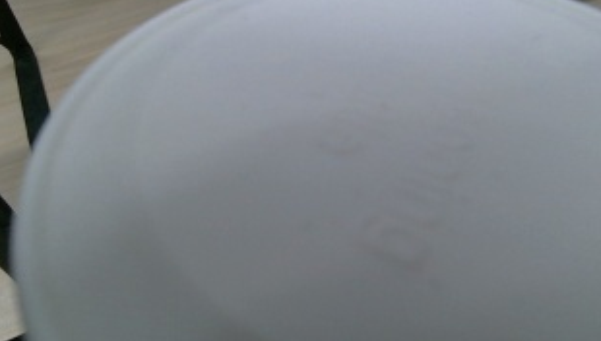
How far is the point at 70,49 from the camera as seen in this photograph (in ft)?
0.872

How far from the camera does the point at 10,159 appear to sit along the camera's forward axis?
0.667 ft

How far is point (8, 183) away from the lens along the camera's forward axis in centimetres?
19.3

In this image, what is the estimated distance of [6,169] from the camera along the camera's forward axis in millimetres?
199

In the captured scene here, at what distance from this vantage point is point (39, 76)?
0.246m

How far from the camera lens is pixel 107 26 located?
0.286 m

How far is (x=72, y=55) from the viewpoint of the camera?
0.261 meters
